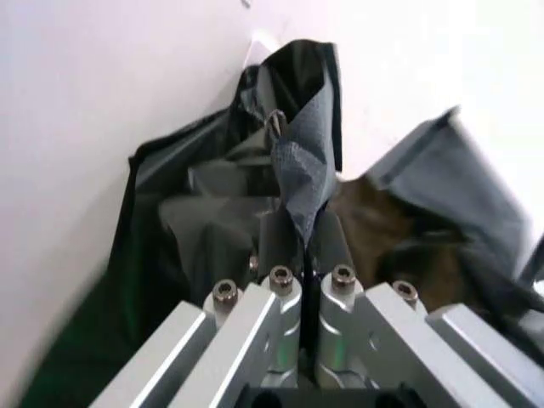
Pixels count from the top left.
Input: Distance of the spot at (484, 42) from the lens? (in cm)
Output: approximately 71.1 centimeters
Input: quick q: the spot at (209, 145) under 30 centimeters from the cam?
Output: no
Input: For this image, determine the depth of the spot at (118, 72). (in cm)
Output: approximately 36.1 centimeters
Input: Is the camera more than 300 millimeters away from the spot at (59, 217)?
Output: yes
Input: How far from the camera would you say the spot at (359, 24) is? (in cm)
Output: approximately 51.8 centimeters
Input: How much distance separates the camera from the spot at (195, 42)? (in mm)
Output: approximately 394 millimeters
